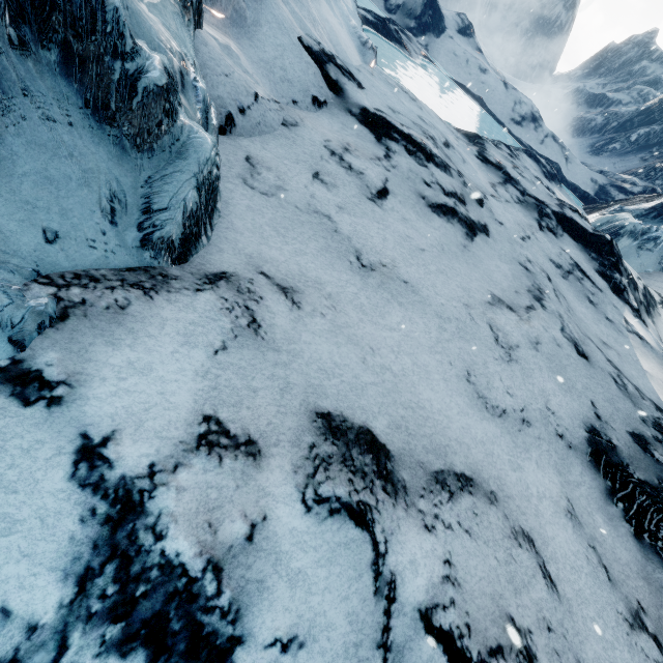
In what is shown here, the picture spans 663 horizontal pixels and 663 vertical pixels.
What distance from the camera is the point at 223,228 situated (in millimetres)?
4062

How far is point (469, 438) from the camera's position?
4.30 m

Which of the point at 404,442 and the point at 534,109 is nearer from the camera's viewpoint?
the point at 404,442

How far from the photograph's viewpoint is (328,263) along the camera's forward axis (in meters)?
4.81

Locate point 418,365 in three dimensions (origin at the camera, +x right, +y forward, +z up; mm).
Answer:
(1204, 4613, -469)

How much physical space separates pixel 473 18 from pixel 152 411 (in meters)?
97.8

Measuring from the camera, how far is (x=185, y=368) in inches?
105

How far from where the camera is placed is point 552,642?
309 cm

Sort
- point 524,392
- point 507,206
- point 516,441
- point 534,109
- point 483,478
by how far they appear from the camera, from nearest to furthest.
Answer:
1. point 483,478
2. point 516,441
3. point 524,392
4. point 507,206
5. point 534,109

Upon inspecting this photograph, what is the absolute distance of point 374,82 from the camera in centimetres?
1170

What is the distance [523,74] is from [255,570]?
105 metres

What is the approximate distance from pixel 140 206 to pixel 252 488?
8.72ft

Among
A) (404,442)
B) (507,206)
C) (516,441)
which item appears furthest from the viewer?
(507,206)

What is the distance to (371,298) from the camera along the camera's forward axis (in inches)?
192

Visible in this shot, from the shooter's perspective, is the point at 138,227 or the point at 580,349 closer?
the point at 138,227

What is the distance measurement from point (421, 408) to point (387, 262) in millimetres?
2578

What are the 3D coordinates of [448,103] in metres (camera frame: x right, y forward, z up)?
(8.55, 24.31, 16.75)

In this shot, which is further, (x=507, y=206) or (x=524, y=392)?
(x=507, y=206)

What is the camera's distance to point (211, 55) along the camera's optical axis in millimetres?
5137

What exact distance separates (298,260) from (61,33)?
287 centimetres

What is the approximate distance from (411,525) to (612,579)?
11.7ft

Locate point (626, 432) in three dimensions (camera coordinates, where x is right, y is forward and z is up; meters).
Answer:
(5.62, 6.32, -1.93)

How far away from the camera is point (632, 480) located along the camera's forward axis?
217 inches
